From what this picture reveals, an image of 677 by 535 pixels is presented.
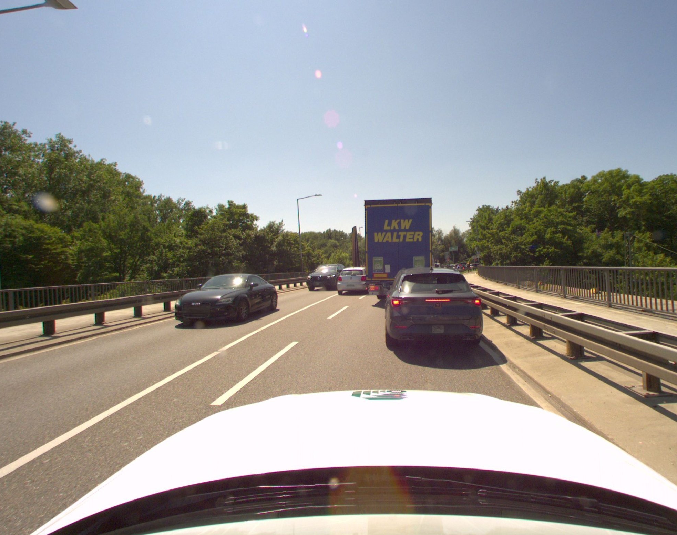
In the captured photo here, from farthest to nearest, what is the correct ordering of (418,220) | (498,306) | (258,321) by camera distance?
(418,220) → (258,321) → (498,306)

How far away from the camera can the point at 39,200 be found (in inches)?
2096

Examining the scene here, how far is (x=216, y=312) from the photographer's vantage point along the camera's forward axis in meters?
9.43

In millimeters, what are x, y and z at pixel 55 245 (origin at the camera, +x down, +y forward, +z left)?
(-2376, 40850, 31037)

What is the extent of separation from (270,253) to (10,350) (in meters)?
27.9

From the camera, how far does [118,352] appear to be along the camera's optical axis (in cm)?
680

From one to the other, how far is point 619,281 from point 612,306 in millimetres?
737

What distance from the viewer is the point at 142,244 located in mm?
41805

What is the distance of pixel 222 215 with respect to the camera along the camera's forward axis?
1436 inches

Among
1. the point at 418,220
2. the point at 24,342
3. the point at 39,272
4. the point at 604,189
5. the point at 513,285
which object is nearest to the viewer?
the point at 24,342

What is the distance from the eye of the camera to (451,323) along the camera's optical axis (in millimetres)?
5184

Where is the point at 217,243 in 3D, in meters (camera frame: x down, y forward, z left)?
(-2.15, 30.95, 10.54)

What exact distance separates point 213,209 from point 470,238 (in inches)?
1730

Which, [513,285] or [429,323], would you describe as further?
[513,285]

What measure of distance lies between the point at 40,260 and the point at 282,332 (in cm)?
4390

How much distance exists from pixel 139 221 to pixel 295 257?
19889 millimetres

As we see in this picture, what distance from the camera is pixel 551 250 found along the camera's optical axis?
39077mm

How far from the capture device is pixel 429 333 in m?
5.24

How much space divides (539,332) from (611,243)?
47.9 m

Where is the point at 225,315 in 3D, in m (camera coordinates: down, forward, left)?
(1.29, 9.55, 3.04)

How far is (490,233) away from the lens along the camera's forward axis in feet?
152

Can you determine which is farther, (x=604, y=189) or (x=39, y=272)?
(x=604, y=189)

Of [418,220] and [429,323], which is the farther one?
[418,220]
